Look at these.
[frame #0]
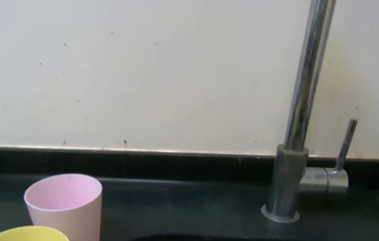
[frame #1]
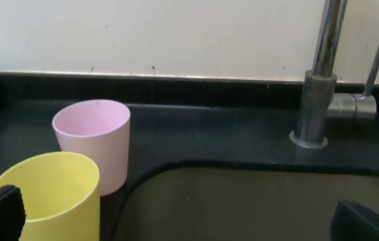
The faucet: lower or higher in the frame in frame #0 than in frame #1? lower
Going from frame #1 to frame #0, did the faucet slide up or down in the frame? down
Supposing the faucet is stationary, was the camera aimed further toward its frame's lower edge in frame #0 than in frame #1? no
